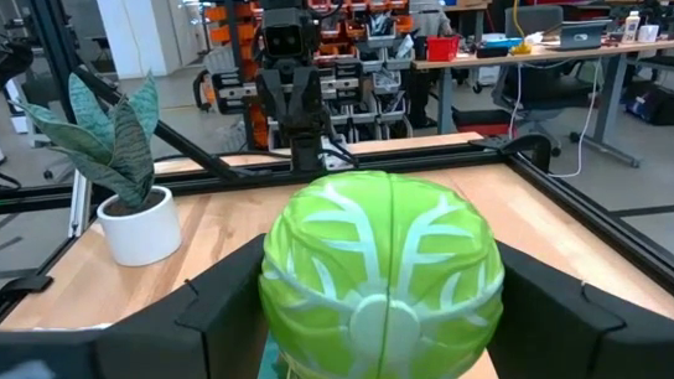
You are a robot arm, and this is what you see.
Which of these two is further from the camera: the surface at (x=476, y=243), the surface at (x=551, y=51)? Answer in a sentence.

As for the surface at (x=476, y=243) and the surface at (x=551, y=51), the farther away is the surface at (x=551, y=51).

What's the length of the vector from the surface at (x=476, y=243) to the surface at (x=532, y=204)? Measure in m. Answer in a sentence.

Going straight from the surface at (x=476, y=243) to the surface at (x=532, y=204) covers 0.604 meters.

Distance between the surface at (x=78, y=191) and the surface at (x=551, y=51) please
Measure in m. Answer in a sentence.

The distance separating the surface at (x=78, y=191) and the surface at (x=551, y=51) is roughly 2.664 meters.

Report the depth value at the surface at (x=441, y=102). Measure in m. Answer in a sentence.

The z-distance from the camera to the surface at (x=441, y=102) is 2.886 meters.

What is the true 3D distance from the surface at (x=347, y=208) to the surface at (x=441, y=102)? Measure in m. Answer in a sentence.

The real-world distance between the surface at (x=347, y=208) and the surface at (x=441, y=102) is approximately 2.972 meters.

